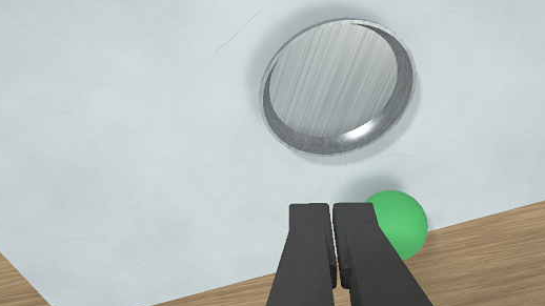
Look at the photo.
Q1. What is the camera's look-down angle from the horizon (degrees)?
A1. 49

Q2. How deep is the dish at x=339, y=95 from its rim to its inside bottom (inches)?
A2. 0.3

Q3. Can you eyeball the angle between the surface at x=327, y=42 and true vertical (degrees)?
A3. 90

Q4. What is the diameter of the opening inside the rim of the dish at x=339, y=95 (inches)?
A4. 2.7

